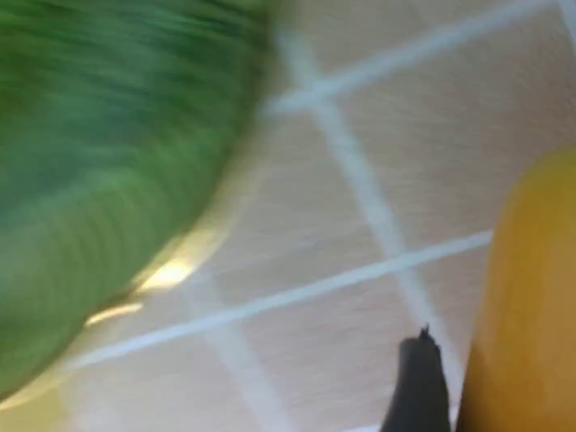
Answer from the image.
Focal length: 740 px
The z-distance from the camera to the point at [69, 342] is 195 mm.
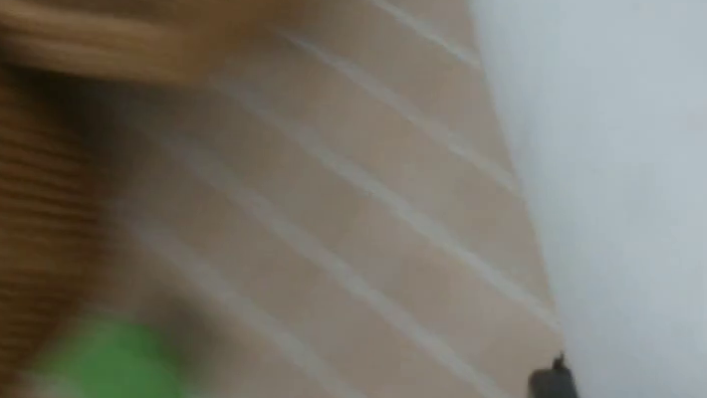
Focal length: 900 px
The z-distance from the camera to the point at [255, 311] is 410 mm.
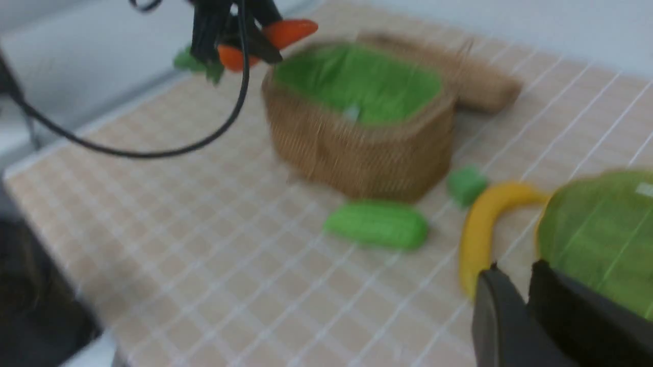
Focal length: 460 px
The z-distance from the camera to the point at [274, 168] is 767 mm.
